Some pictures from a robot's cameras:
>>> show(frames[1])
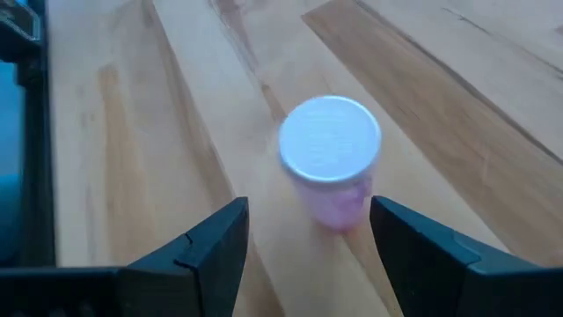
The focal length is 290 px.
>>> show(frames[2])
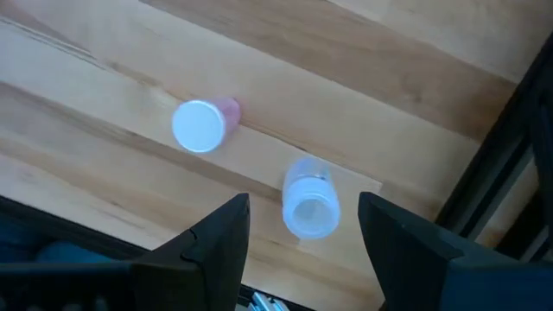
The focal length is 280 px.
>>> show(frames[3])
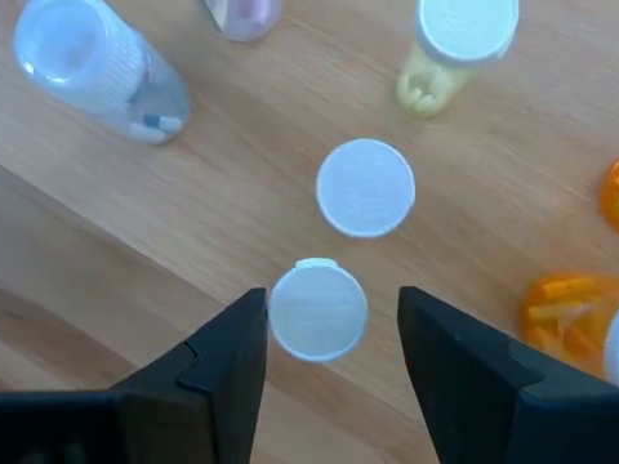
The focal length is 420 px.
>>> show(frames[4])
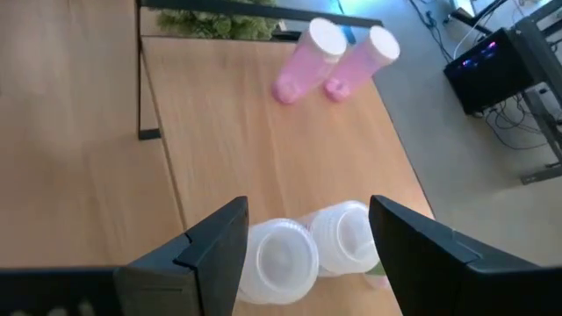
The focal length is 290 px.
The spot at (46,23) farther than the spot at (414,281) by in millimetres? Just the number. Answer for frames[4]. 221
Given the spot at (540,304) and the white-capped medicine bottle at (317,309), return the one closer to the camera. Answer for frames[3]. white-capped medicine bottle at (317,309)
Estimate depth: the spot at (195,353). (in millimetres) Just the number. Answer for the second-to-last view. 69
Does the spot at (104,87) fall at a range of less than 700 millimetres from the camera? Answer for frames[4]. Yep.
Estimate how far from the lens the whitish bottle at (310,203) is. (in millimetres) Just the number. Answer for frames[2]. 150
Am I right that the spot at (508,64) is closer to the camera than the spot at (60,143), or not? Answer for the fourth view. Nope.
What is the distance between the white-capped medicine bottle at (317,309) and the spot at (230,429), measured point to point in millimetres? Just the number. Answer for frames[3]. 26
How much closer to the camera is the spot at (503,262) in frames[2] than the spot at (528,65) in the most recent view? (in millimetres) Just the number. 1905
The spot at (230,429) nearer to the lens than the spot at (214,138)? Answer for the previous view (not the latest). Yep.
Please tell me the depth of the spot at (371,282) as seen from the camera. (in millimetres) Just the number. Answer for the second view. 240
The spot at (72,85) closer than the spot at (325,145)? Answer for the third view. Yep.
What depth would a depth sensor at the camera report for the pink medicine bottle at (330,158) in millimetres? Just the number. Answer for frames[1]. 72
